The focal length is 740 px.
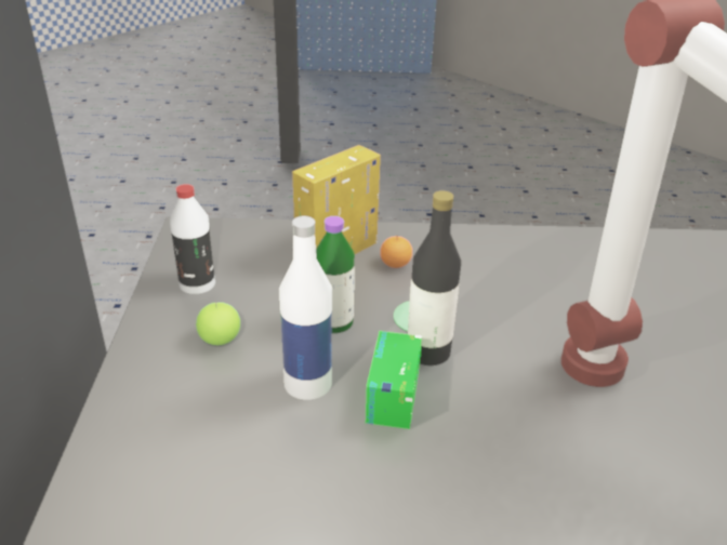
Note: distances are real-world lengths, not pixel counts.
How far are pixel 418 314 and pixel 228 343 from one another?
1.090 feet

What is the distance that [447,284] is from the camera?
1.143 metres

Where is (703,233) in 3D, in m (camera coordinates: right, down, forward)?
(0.738, -0.086, 1.604)

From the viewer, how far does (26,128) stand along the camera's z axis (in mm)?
1375

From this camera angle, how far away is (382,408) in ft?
3.614

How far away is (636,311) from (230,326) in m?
0.652

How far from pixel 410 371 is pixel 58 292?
0.826 meters

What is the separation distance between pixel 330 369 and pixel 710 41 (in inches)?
27.28

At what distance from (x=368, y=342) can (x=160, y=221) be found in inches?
69.09

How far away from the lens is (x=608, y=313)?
3.742 feet

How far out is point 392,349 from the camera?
45.19 inches

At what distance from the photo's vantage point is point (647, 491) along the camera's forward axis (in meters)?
1.032

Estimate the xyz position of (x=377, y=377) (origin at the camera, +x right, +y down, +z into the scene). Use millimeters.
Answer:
(20, 155, 1096)

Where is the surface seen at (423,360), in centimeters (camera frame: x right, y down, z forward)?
(10.0, 14.6, 123.1)

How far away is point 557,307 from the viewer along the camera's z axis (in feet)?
4.506

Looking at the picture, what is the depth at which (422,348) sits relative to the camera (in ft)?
3.995

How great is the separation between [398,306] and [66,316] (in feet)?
2.389

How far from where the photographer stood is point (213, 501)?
100.5 centimetres
